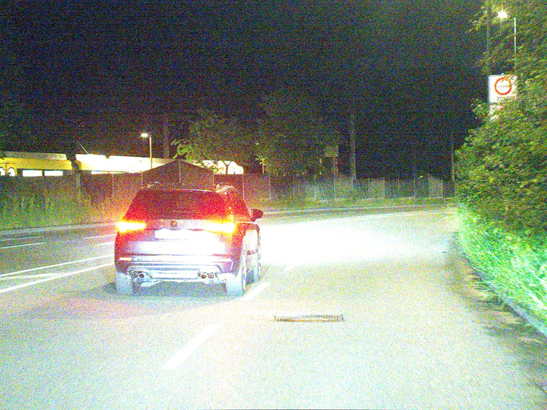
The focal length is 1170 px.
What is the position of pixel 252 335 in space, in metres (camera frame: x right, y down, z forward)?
(-0.22, 1.37, 12.41)

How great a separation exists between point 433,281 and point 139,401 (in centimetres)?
1165

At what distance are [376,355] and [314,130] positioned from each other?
62.4 metres

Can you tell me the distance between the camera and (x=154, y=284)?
50.0 feet

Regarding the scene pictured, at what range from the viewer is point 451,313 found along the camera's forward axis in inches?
574

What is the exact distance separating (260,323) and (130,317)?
64.7 inches

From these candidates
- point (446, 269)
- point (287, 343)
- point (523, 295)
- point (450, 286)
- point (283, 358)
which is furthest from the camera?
point (446, 269)

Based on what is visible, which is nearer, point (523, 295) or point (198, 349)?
point (198, 349)

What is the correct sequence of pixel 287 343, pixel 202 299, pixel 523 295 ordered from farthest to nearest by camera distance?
pixel 202 299, pixel 523 295, pixel 287 343

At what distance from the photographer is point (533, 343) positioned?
11625 mm

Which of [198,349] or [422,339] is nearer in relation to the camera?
[198,349]

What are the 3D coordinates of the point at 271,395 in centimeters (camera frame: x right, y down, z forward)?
(-1, 143, 889)

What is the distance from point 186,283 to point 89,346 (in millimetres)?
3884

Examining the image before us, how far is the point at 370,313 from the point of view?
48.1 ft

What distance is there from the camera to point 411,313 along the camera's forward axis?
1459 cm

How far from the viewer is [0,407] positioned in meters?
8.31

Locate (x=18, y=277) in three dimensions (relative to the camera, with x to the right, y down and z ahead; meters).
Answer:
(-4.38, 1.24, 20.19)

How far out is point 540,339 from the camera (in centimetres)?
1195

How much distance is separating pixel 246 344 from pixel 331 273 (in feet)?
31.2

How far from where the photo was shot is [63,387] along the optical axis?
362 inches

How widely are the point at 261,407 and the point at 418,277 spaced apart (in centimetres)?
1263

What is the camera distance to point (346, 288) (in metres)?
18.2
